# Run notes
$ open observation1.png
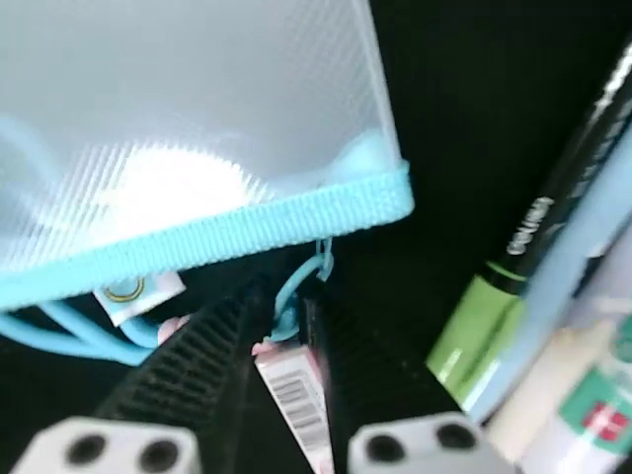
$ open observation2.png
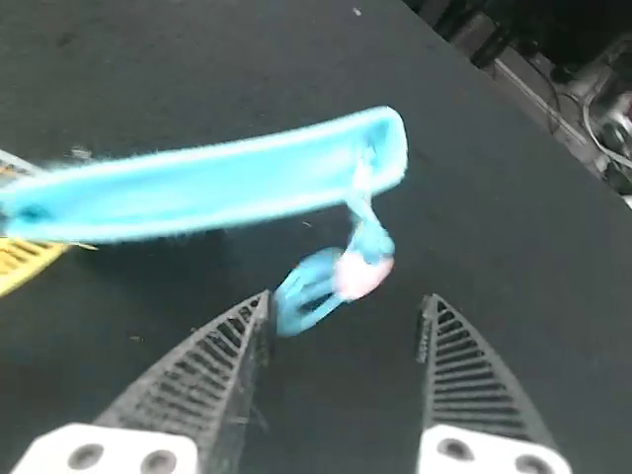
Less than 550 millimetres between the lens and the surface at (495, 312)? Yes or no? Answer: yes
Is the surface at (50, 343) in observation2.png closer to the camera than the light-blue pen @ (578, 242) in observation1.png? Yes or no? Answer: no
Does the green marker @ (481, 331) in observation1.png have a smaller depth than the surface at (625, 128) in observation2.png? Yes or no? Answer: yes
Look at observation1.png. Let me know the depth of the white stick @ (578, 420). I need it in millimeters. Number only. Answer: 121
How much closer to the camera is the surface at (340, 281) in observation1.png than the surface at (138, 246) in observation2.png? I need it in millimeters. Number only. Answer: 183
